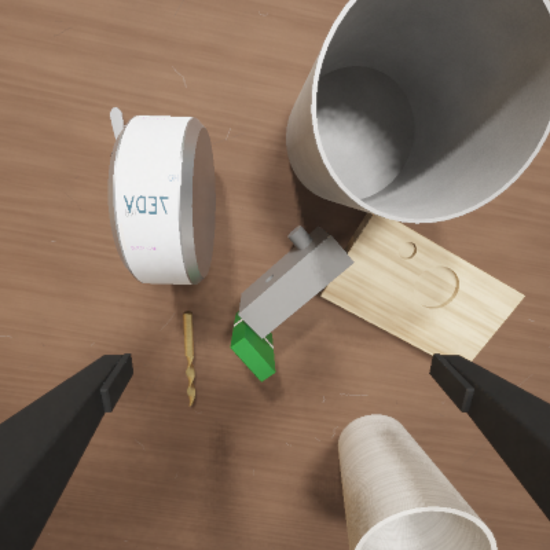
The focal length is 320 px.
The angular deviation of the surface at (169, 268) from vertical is 51 deg.
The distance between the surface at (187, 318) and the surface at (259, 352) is 6.6 cm.
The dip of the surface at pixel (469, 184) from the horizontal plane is 90 deg.
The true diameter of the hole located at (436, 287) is 3.0 cm.
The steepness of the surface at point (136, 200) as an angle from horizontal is 8 deg.
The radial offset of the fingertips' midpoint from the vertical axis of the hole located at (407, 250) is 9.0 cm.
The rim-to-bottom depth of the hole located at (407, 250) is 0.4 cm.
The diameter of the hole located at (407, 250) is 1.2 cm.
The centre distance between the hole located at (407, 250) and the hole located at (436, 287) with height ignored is 3.4 cm.
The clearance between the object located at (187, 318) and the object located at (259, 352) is 3.1 cm.
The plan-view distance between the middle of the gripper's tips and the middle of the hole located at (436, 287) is 11.3 cm.
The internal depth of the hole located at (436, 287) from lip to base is 0.4 cm.
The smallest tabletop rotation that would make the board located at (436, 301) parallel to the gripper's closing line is 28 deg.
